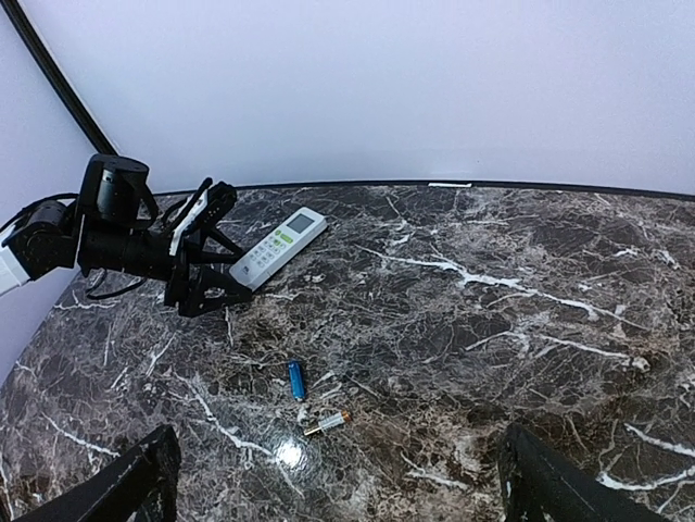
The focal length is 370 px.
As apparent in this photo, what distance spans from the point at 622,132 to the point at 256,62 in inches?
19.14

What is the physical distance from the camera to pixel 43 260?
0.298 m

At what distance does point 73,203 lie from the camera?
0.343 meters

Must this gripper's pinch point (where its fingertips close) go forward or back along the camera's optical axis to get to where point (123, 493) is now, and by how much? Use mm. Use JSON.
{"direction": "back", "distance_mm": 31}

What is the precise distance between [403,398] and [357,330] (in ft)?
0.291

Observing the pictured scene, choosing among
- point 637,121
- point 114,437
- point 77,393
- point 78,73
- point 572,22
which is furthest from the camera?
point 78,73

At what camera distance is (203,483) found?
0.300m

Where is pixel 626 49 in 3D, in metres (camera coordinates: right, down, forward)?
(0.296, -0.217, 0.257)

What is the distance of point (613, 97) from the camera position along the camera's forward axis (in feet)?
0.993

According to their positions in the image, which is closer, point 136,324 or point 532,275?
point 532,275

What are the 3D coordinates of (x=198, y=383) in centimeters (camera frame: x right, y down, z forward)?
(-15.7, 13.7, 38.6)

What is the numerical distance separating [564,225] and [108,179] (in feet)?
1.567

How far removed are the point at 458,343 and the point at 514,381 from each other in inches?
2.46

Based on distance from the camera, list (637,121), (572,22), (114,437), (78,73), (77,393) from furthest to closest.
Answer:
1. (78,73)
2. (77,393)
3. (114,437)
4. (637,121)
5. (572,22)

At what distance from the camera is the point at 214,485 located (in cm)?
29.5

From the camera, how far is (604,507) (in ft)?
0.158

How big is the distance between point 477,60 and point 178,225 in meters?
0.384

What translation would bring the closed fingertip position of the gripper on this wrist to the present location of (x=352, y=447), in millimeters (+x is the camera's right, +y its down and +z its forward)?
(12, 102, 190)

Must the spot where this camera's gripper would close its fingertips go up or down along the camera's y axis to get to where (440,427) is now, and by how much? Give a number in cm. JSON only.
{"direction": "down", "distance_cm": 8.0}

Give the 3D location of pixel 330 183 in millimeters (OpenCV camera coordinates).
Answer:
(-11, -128, 597)

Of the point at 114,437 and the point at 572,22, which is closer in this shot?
the point at 572,22

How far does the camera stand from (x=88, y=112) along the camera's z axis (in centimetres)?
72.0

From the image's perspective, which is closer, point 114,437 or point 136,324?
point 114,437

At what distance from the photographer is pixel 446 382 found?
29.5cm

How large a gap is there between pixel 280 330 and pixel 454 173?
30.9 centimetres

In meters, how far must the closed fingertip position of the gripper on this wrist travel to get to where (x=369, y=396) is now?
0.229

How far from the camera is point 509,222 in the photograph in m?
0.385
